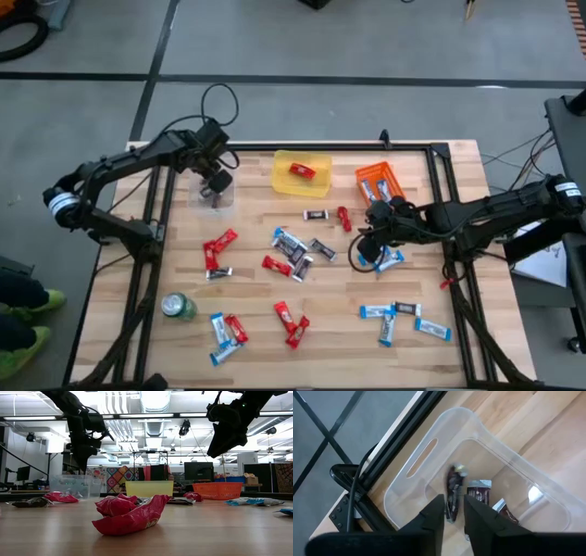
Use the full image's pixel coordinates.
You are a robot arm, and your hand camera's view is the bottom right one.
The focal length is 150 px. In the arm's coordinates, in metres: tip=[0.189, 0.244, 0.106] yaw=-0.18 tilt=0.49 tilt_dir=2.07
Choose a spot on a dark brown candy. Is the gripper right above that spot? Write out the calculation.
Dark brown candy: at (453, 490)
Where the gripper would land: (471, 491)
Error right in the image ≈ -0.022 m
Error up in the image ≈ 0.001 m
Image right, in the arm's axes = (cos(yaw), sin(yaw)) = (cos(-0.18), sin(-0.18)) = (0.984, -0.179)
Image up, in the arm's axes = (-sin(yaw), cos(yaw)) = (0.179, 0.984)
Move = error right × image right + error up × image up = -0.022 × (0.984, -0.179) + 0.001 × (0.179, 0.984) = (-0.021, 0.005) m
Target = tip + move = (0.189, 0.244) + (-0.021, 0.005) = (0.168, 0.249) m
Length of the move = √((-0.021)² + 0.005²) = 0.022 m
Lined up (within 0.02 m)? 0.022 ≥ 0.02, so no
